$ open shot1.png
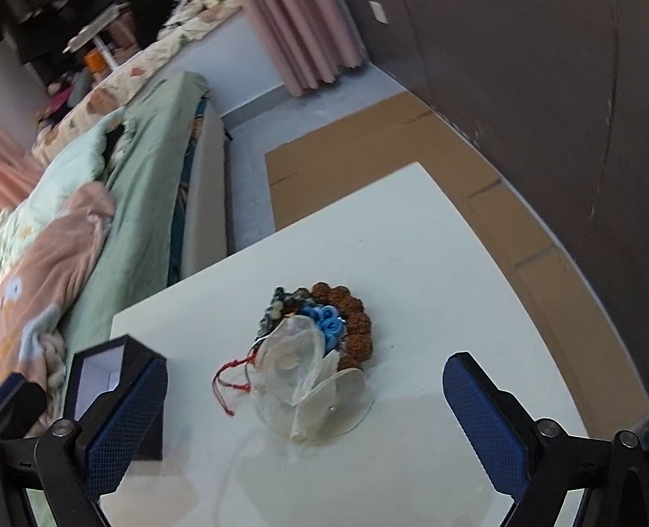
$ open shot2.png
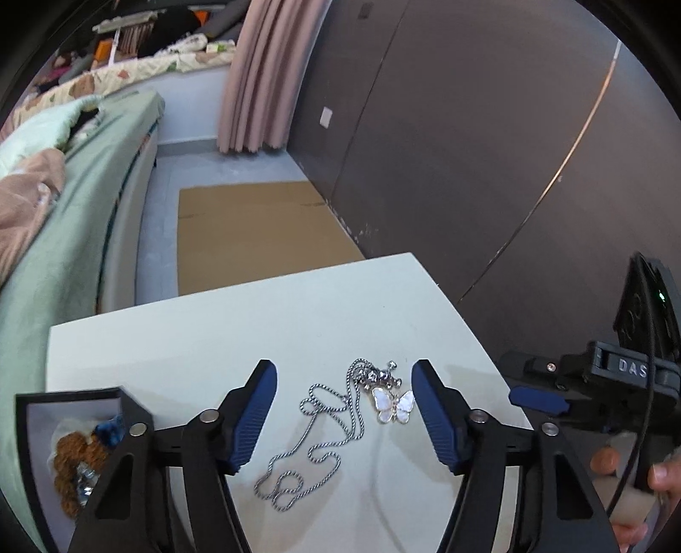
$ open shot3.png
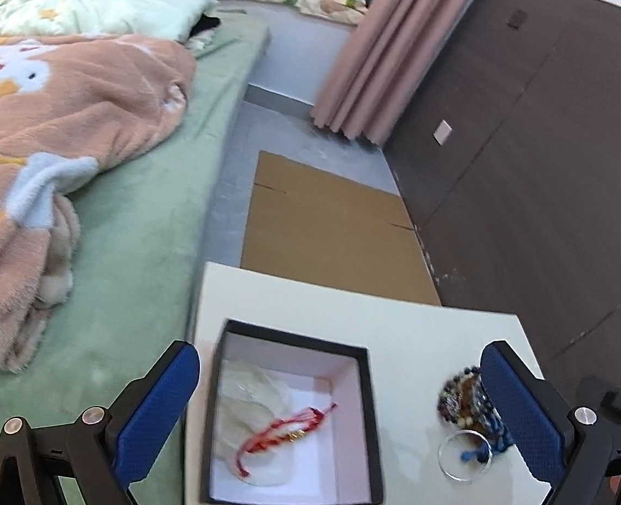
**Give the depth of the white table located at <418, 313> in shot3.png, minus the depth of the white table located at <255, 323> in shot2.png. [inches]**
6.0 inches

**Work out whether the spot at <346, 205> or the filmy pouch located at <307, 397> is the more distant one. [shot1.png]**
The spot at <346, 205>

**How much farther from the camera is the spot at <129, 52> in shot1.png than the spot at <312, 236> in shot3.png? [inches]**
18.5 inches

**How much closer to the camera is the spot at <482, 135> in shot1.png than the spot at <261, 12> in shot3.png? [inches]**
16.8 inches

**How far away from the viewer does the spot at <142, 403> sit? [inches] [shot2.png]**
5.5 inches

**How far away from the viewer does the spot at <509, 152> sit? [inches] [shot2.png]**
17.8 inches

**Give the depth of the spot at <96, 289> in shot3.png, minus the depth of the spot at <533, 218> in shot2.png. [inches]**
-8.4 inches

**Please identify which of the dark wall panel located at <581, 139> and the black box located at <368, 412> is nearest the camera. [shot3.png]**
The black box

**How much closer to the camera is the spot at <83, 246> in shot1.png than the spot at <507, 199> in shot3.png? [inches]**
14.5 inches

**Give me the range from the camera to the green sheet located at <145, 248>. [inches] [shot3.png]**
11.3 inches

